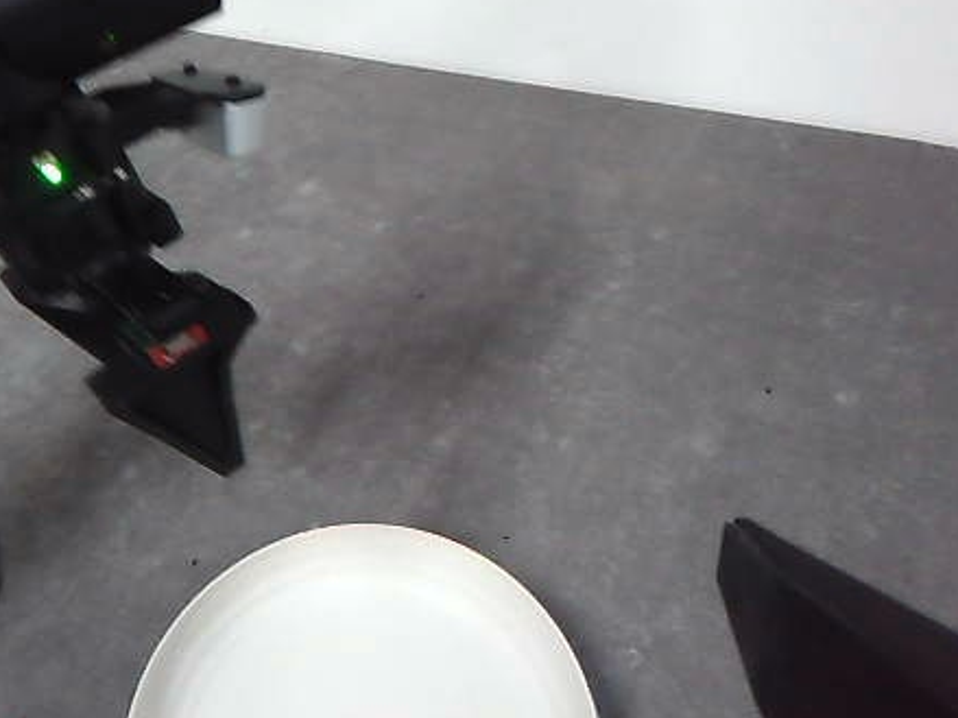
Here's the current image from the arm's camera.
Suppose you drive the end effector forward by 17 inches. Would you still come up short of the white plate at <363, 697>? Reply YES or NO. NO.
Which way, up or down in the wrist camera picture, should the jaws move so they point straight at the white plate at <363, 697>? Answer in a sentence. Shift down.
